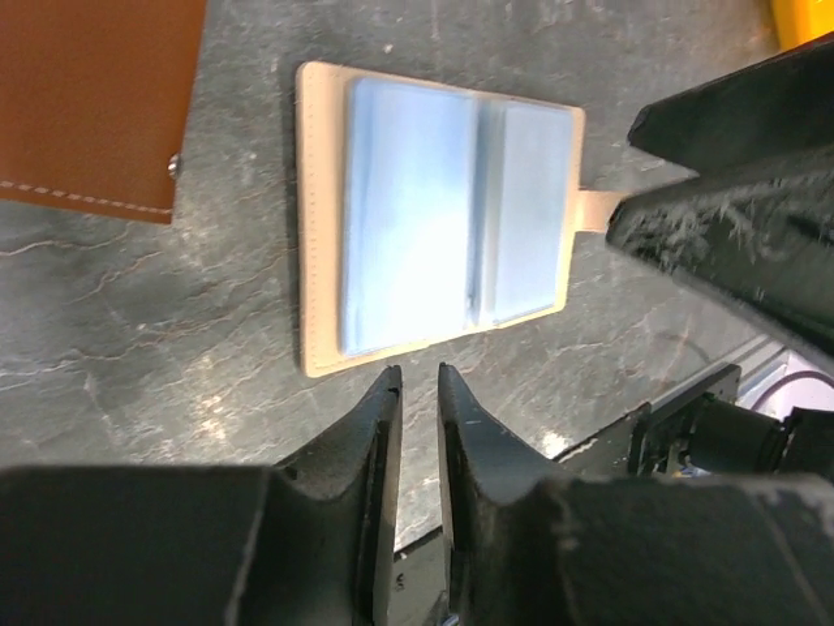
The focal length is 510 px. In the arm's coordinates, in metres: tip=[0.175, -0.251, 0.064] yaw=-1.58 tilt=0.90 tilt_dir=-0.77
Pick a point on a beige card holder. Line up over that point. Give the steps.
Beige card holder: at (322, 81)
Spot straight below the gripper: (331, 343)
Error right in the picture ≈ -0.001 m
Error up in the picture ≈ 0.087 m
Picture right, in the arm's axes = (cos(yaw), sin(yaw)) = (cos(-1.58), sin(-1.58)) = (-0.009, -1.000)
Picture up, in the arm's axes = (-sin(yaw), cos(yaw)) = (1.000, -0.009)
Move = error right * picture right + error up * picture up = -0.001 * (-0.009, -1.000) + 0.087 * (1.000, -0.009) = (0.087, 0.000) m
Goal = tip + move = (0.175, -0.251) + (0.087, 0.000) = (0.262, -0.251) m
Length of the move = sqrt(0.087^2 + 0.000^2) = 0.087 m
Already lined up (within 0.02 m)? 0.087 >= 0.02, so no
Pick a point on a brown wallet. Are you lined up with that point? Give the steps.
Brown wallet: at (97, 77)
Spot straight below the gripper: (331, 343)
Error right in the picture ≈ -0.064 m
Error up in the picture ≈ 0.080 m
Picture right, in the arm's axes = (cos(yaw), sin(yaw)) = (cos(-1.58), sin(-1.58)) = (-0.009, -1.000)
Picture up, in the arm's axes = (-sin(yaw), cos(yaw)) = (1.000, -0.009)
Move = error right * picture right + error up * picture up = -0.064 * (-0.009, -1.000) + 0.080 * (1.000, -0.009) = (0.081, 0.063) m
Goal = tip + move = (0.175, -0.251) + (0.081, 0.063) = (0.256, -0.188) m
Length of the move = sqrt(0.081^2 + 0.063^2) = 0.103 m
Lined up (within 0.02 m)? 0.103 >= 0.02, so no
